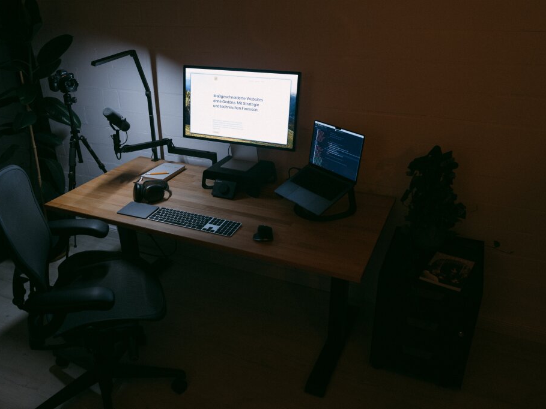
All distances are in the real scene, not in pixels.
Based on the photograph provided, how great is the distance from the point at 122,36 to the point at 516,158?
2.29 meters

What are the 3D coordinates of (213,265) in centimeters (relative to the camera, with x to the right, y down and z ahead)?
(-42, 43, 299)

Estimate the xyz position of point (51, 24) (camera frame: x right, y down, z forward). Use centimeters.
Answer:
(-145, -118, 275)

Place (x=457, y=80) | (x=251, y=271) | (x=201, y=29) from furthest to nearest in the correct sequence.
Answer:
(x=251, y=271)
(x=201, y=29)
(x=457, y=80)

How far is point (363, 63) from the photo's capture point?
2.13m

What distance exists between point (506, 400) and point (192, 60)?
2398 mm

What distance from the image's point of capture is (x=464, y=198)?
2.21 meters

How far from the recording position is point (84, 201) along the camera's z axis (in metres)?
2.20

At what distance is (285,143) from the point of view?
87.8 inches

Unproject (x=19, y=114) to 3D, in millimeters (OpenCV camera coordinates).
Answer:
(-1591, -563, 2629)

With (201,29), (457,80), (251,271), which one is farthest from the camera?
(251,271)

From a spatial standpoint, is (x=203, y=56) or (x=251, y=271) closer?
(x=203, y=56)

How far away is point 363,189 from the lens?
2.38 metres

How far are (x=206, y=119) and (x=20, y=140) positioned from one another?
1713 mm

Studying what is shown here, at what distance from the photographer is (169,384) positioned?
6.78ft

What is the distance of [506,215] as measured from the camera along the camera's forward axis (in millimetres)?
2166

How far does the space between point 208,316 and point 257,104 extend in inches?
49.8

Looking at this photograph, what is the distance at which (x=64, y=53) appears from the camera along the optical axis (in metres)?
2.79

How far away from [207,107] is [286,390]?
1523 mm

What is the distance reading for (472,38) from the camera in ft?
6.30

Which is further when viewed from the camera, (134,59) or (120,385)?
(134,59)

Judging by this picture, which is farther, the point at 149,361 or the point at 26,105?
the point at 26,105

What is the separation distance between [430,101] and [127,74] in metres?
1.83
